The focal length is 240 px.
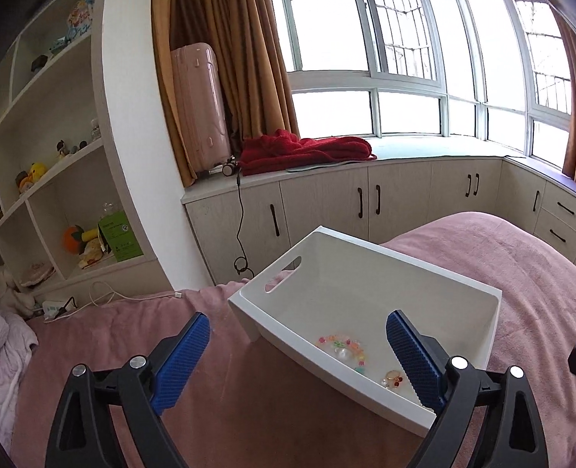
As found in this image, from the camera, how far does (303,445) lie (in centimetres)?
18.2

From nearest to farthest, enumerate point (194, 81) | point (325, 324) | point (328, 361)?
point (328, 361)
point (325, 324)
point (194, 81)

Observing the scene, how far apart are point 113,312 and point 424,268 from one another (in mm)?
614

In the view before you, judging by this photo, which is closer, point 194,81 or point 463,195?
point 194,81

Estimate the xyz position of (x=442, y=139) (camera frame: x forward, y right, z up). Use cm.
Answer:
(129.8, 107.2, 68.7)

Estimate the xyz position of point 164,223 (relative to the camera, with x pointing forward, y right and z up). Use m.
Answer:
(0.592, -0.344, 0.033)

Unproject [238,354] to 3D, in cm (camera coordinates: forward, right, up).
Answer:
(30.9, -7.5, -17.6)

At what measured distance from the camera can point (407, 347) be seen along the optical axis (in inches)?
3.31

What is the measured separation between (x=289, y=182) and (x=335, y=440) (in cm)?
77.2

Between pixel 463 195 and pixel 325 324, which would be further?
pixel 463 195

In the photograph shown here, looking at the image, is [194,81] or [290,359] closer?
[290,359]

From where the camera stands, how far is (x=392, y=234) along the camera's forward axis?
1030 mm

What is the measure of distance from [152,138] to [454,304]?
797 mm

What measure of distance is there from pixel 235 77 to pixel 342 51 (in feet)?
2.495

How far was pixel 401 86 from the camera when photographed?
1.252 m

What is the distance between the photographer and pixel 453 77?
123.9 centimetres

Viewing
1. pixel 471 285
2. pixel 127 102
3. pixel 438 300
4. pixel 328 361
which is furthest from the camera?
pixel 127 102

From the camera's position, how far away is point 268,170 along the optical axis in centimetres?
87.1

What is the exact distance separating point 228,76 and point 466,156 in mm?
1238

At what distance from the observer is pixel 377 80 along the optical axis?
1.222 meters

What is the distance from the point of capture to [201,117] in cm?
82.9

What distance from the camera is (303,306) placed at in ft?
1.203

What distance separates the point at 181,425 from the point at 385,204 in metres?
1.003
